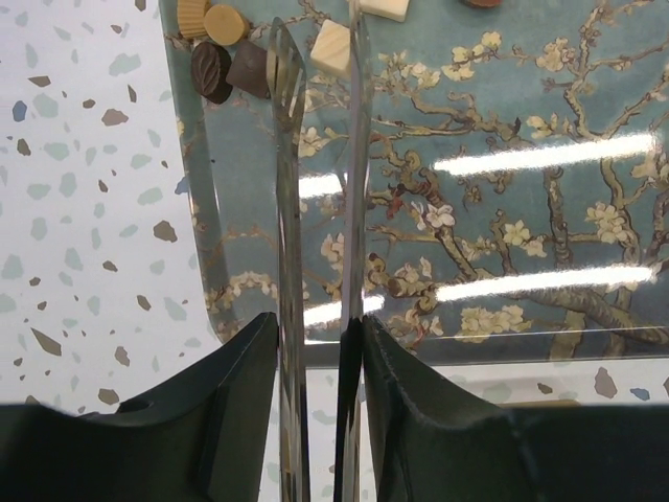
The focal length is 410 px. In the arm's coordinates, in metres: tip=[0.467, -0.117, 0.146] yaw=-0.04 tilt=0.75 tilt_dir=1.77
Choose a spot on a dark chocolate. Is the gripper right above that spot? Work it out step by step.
Dark chocolate: at (210, 60)
Where the gripper would land: (365, 271)
Gap right in the image ≈ -0.096 m
Gap up in the image ≈ 0.131 m
Image right, in the arm's axes = (cos(yaw), sin(yaw)) = (cos(-0.04), sin(-0.04)) = (0.999, -0.040)
Image up, in the arm's axes = (-sin(yaw), cos(yaw)) = (0.040, 0.999)
Move = gap right × image right + gap up × image up = -0.096 × (0.999, -0.040) + 0.131 × (0.040, 0.999) = (-0.091, 0.135) m
New position = tip + move = (0.467, -0.117) + (-0.091, 0.135) = (0.376, 0.018) m
Length of the move = √((-0.091)² + 0.135²) = 0.163 m
Lined up (within 0.02 m)? 0.163 ≥ 0.02, so no
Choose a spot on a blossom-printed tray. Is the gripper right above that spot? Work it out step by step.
Blossom-printed tray: at (518, 235)
Where the gripper would land: (365, 271)
Gap right in the image ≈ 0.092 m
Gap up in the image ≈ 0.025 m
Image right, in the arm's axes = (cos(yaw), sin(yaw)) = (cos(-0.04), sin(-0.04)) = (0.999, -0.040)
Image up, in the arm's axes = (-sin(yaw), cos(yaw)) = (0.040, 0.999)
Move = gap right × image right + gap up × image up = 0.092 × (0.999, -0.040) + 0.025 × (0.040, 0.999) = (0.093, 0.021) m
New position = tip + move = (0.467, -0.117) + (0.093, 0.021) = (0.560, -0.096) m
Length of the move = √(0.093² + 0.021²) = 0.095 m
Lined up (within 0.02 m)? 0.095 ≥ 0.02, so no
